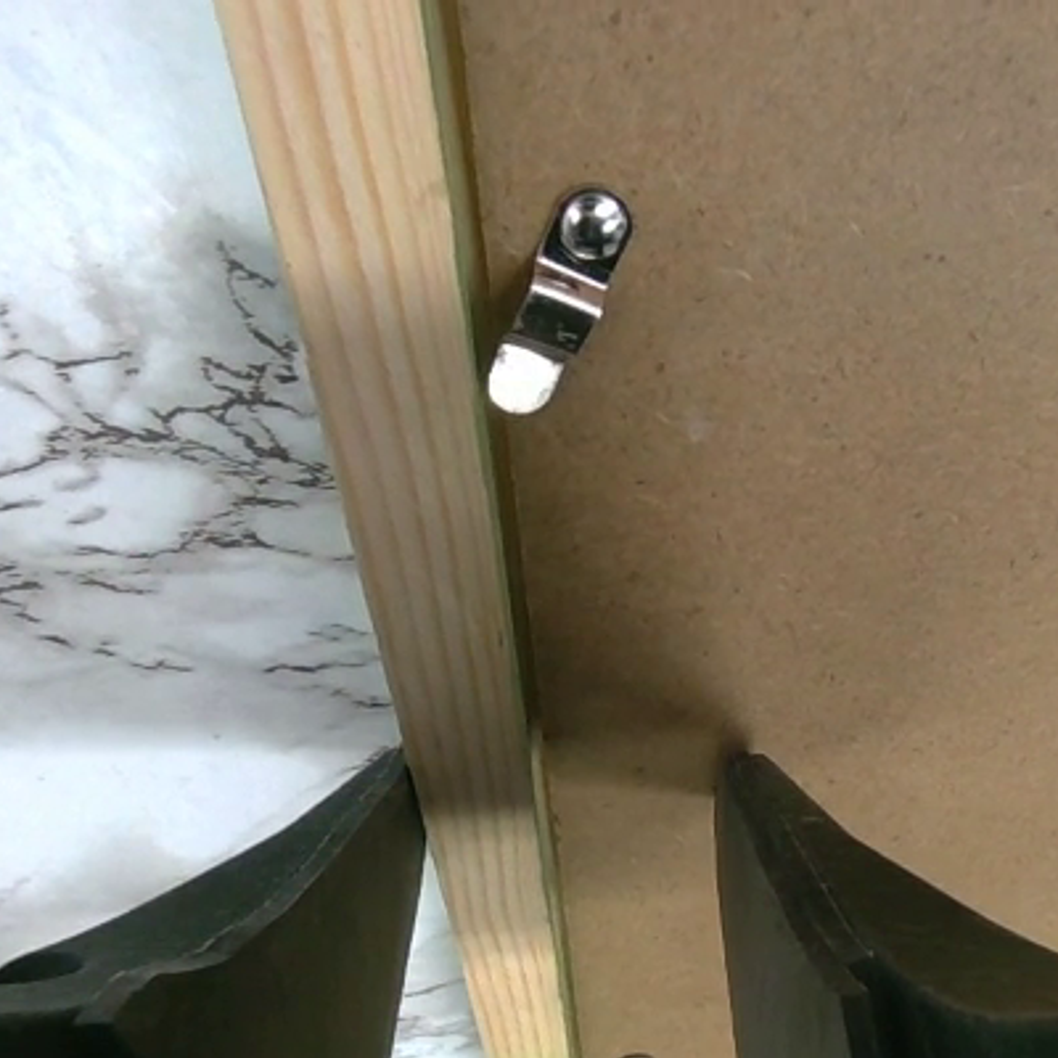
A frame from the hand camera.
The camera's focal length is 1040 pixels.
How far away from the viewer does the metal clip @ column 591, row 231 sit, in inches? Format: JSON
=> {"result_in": 4.1}
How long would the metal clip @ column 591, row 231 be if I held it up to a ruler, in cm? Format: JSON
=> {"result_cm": 2.4}
